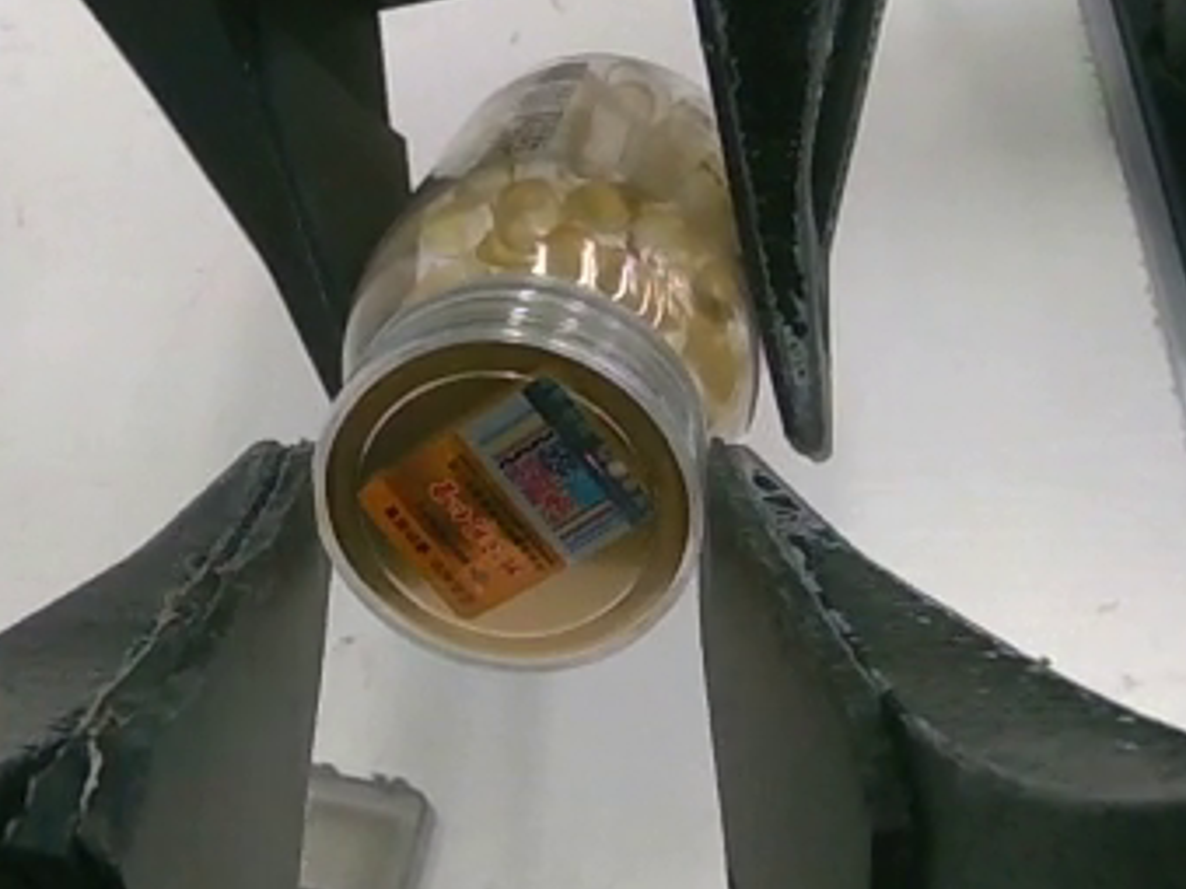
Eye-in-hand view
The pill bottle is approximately 1.9 inches in width.
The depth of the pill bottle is 5.2 inches.
